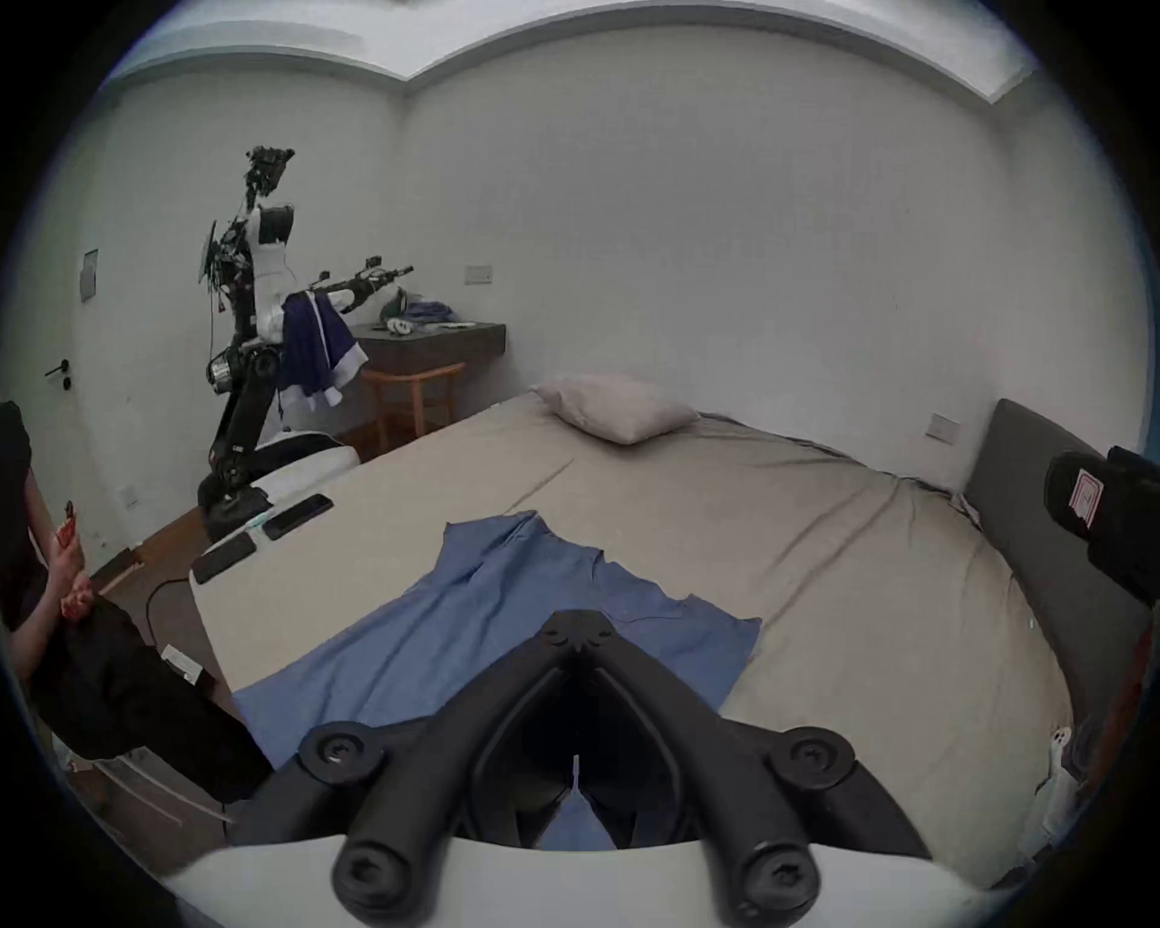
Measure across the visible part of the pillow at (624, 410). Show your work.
Real size ~ 47.1 cm
Endpoints: (539, 384), (679, 427)
Size in pixels = sqrt((679 - 539)**2 + (427 - 384)**2) = 146 px
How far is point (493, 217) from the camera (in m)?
1.330
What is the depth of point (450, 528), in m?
0.582
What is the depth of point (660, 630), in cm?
42.7
